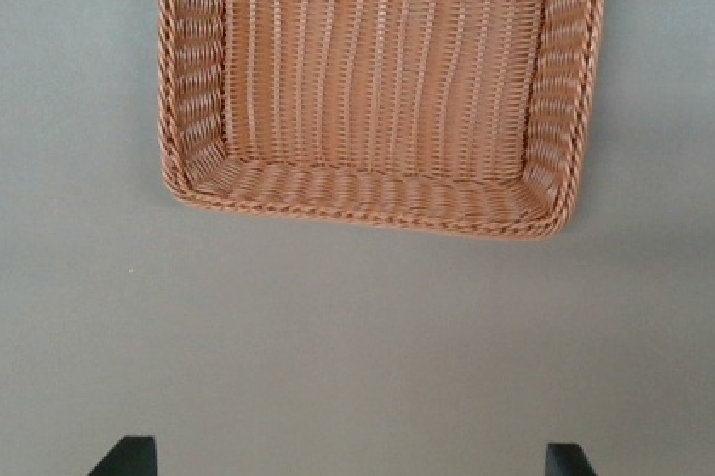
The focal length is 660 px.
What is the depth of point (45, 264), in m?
0.636
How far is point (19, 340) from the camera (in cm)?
65.6
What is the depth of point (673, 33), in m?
0.563
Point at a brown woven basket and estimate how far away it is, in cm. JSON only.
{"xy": [375, 65], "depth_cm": 58.0}
